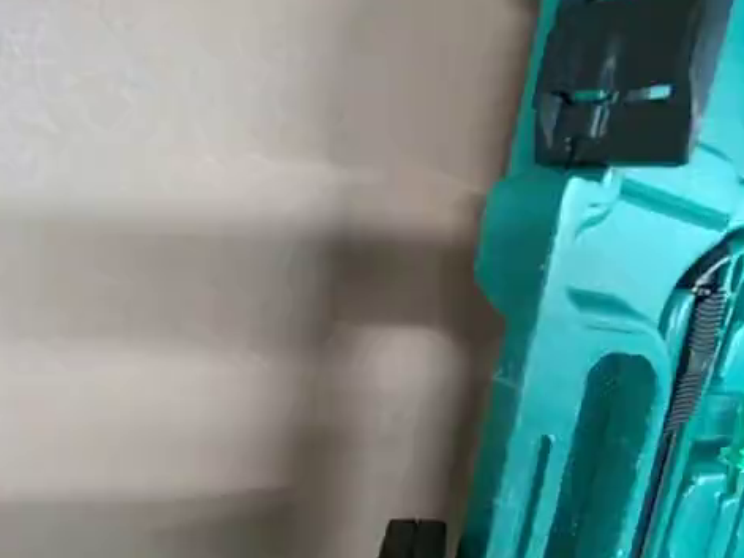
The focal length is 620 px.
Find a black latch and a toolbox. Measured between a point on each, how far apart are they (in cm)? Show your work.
Black latch: pixel (632, 49), depth ≈ 11.8 cm
Toolbox: pixel (717, 255), depth ≈ 17.9 cm
Gap across the image ≈ 5.2 cm
Depth gap = 17.9 − 11.8 = 6.1 cm
Straight-line distance = √(gap across the image² + depth gap²) = √(5.2² + 6.1²) = 8.0 cm
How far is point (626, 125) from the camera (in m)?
0.119
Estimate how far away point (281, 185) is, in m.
0.152
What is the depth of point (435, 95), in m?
0.166
